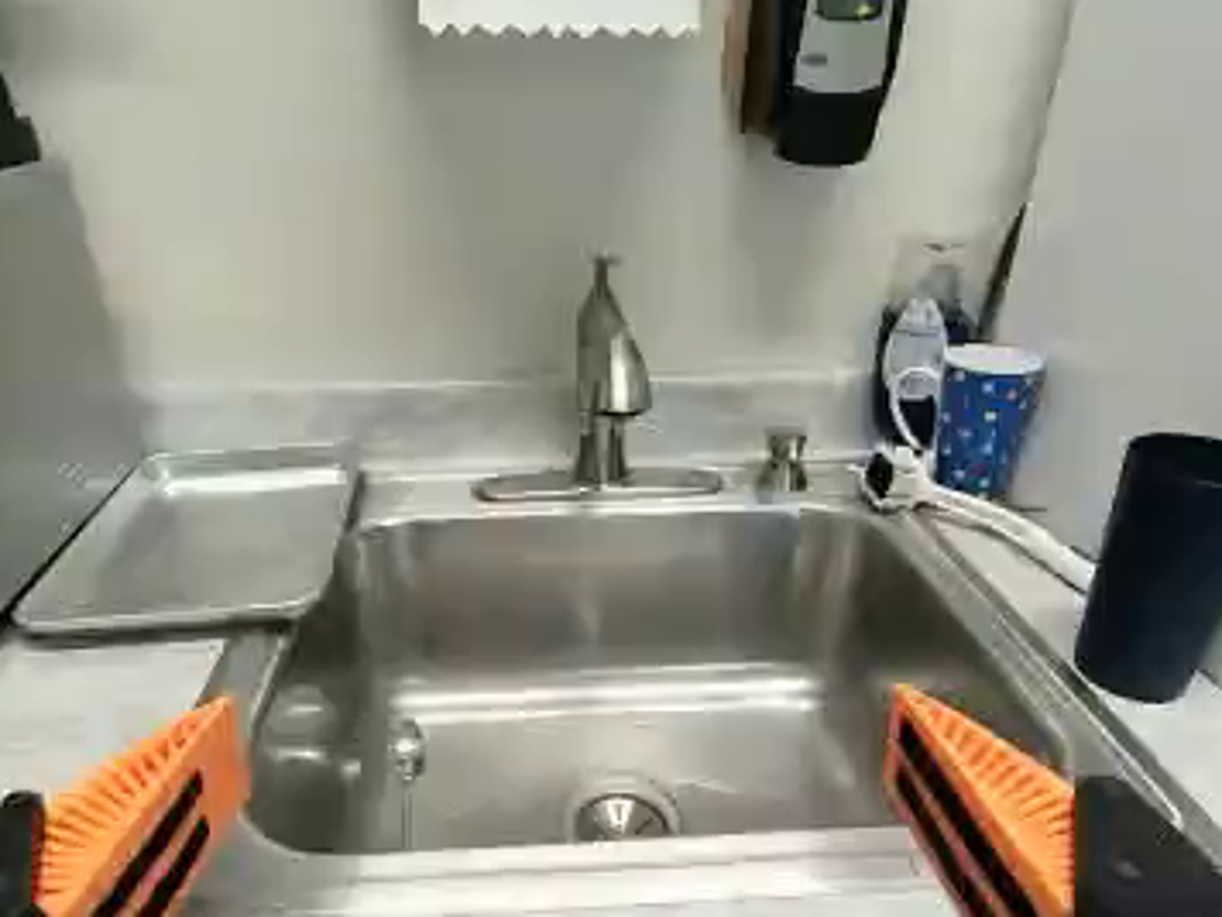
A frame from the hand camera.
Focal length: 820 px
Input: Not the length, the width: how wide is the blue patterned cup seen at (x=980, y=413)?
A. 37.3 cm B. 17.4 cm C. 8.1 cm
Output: C. 8.1 cm
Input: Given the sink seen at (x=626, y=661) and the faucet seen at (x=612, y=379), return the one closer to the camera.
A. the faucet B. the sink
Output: A. the faucet
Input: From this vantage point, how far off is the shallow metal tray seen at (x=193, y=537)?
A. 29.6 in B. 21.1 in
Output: A. 29.6 in
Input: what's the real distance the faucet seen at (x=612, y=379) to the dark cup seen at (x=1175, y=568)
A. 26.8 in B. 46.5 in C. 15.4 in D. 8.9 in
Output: C. 15.4 in
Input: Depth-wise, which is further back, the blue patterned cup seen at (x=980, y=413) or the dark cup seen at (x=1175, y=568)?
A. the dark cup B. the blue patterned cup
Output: B. the blue patterned cup
